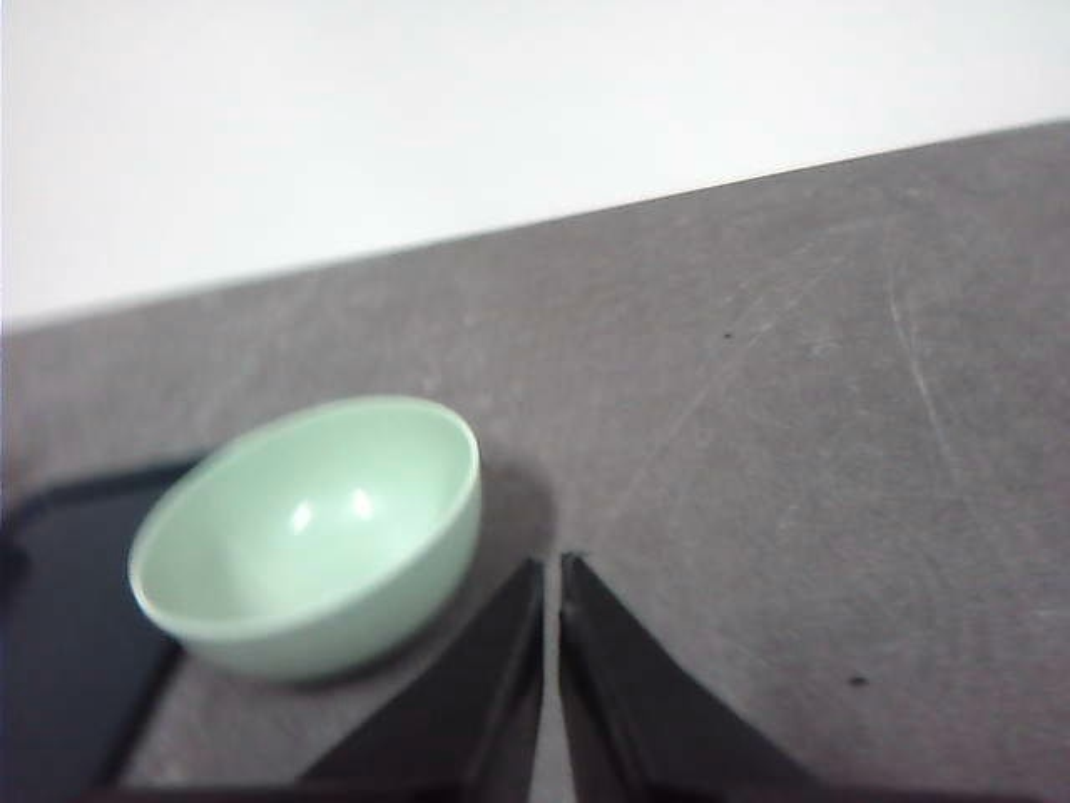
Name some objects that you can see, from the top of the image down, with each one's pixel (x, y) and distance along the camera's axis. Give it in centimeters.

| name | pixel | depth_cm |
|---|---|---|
| light green bowl | [315, 542] | 36.3 |
| black tray | [81, 668] | 31.9 |

